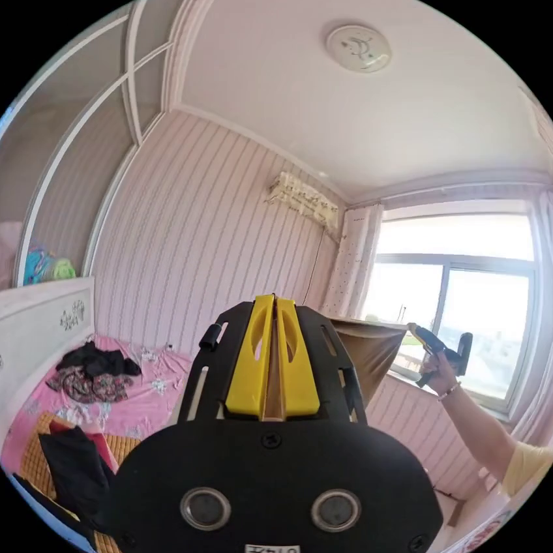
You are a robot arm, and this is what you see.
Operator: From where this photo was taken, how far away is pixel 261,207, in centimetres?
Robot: Close to 206.6 centimetres.
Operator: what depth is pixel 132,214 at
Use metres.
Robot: Its depth is about 1.437 metres.
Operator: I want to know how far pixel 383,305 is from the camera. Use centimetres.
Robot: Estimated at 196.8 centimetres.
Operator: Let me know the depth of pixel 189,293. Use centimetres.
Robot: 166.9 centimetres from the camera.
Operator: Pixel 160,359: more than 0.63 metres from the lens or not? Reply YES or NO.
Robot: YES.
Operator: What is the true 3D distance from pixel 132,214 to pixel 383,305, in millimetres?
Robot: That's roughly 2916 millimetres.
